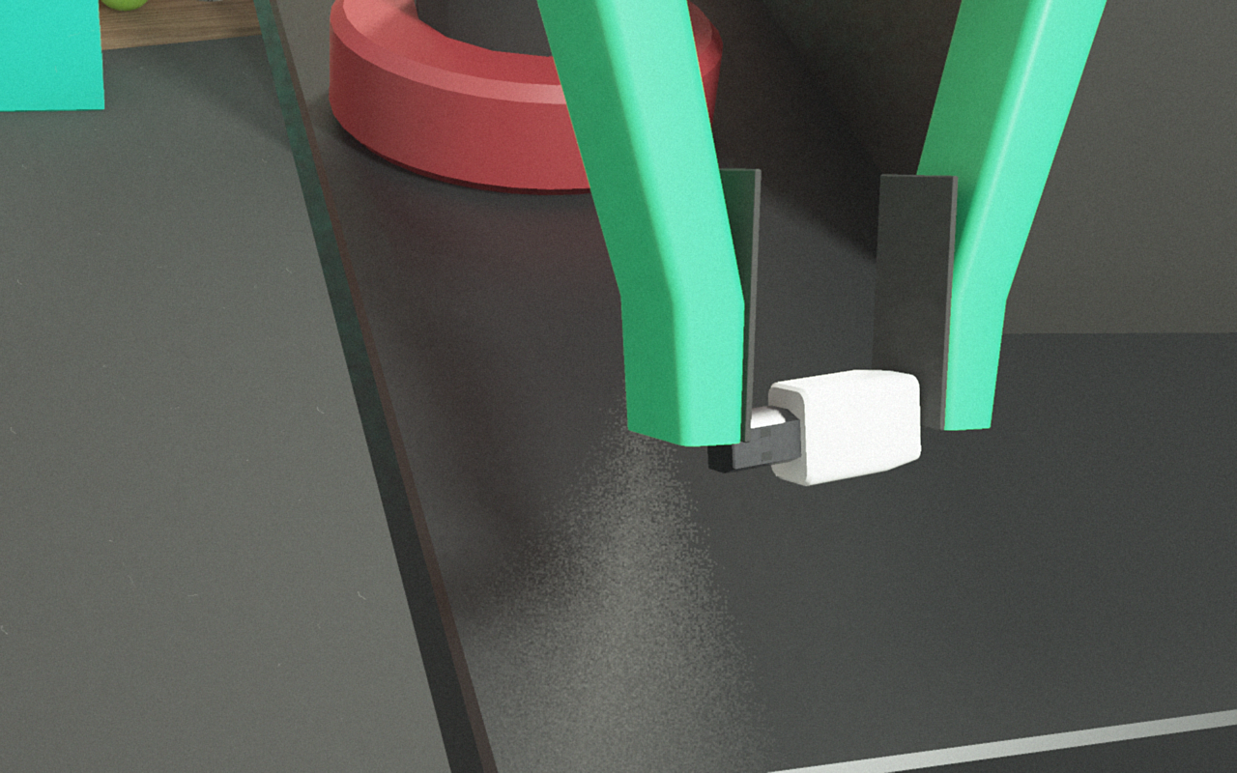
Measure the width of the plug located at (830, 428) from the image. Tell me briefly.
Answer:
The width across the plug located at (830, 428) works out to 0.6 inches.
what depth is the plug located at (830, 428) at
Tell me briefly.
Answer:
The plug located at (830, 428) is at a depth of 9.7 inches.
